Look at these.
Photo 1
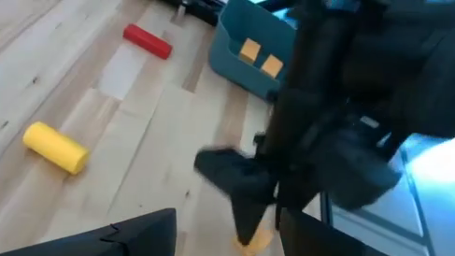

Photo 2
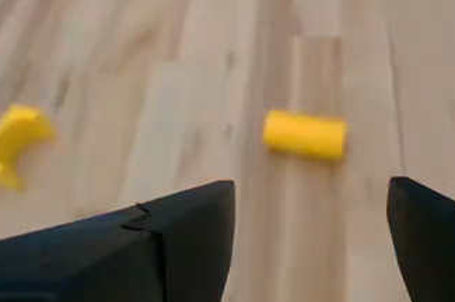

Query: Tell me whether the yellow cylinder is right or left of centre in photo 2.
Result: Right
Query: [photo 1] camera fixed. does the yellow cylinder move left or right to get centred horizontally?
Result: Right
